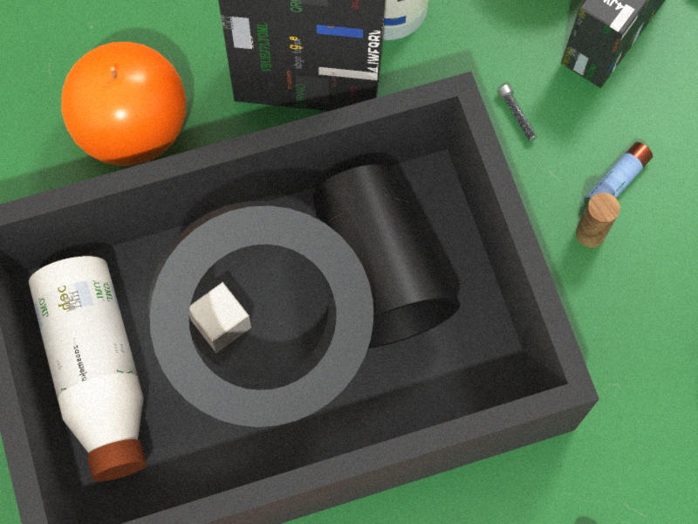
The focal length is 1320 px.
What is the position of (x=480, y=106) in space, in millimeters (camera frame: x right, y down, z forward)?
(74, -88, 741)

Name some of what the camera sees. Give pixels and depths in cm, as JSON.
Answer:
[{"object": "battery", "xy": [622, 171], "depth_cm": 79.5}, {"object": "bolt", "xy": [516, 111], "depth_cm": 81.6}]

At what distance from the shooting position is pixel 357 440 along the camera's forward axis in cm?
74.9

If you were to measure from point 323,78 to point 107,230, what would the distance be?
6.10 inches

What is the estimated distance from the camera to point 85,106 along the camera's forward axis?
0.754 meters

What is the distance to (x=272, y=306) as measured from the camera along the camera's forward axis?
30.54 inches

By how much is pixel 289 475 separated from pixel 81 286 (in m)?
0.164

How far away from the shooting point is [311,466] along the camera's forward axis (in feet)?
2.203

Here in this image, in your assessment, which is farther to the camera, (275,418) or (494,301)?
(494,301)

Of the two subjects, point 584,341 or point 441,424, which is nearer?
point 441,424

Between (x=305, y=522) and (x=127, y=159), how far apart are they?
0.234m

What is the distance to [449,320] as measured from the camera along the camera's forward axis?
30.48 inches

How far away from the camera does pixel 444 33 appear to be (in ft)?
2.762

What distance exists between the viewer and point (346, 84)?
785 mm

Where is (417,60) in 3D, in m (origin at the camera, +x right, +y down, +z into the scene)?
(0.043, -0.127, 0.835)

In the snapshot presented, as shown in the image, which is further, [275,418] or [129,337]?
[129,337]

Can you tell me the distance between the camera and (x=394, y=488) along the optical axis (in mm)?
743

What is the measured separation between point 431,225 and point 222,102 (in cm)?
15.3
